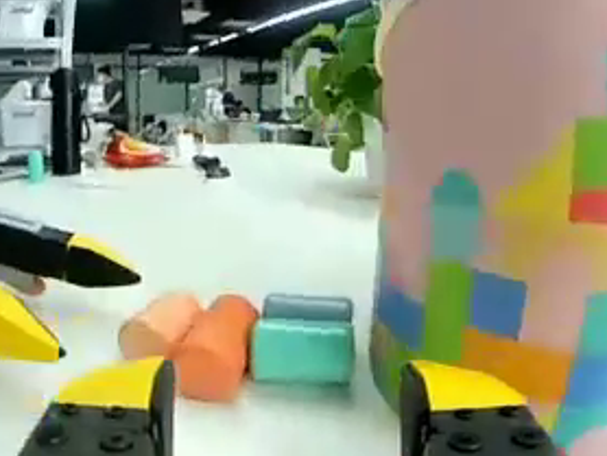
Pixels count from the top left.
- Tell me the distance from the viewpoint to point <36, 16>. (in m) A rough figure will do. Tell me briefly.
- The image puts point <36, 16> at a depth of 1.91 metres.
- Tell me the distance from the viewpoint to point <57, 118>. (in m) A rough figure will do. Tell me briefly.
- The image puts point <57, 118> at a depth of 0.82 metres.
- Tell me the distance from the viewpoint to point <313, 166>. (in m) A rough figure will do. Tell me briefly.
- The image puts point <313, 166> at a depth of 1.02 metres.
